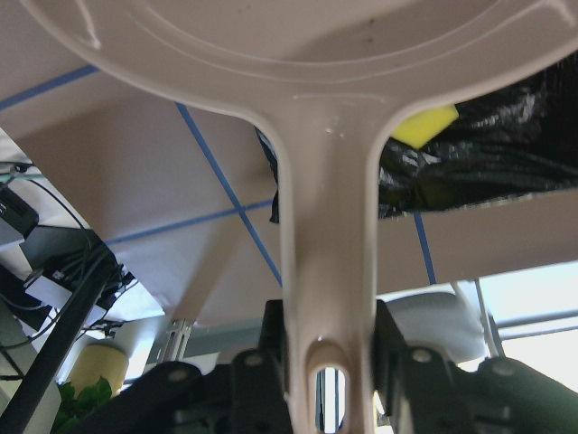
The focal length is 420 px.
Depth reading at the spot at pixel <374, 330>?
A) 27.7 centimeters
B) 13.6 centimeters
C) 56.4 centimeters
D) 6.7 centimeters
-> B) 13.6 centimeters
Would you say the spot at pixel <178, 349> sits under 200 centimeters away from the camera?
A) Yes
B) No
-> A) Yes
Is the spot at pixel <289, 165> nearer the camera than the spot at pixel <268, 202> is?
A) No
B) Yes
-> B) Yes
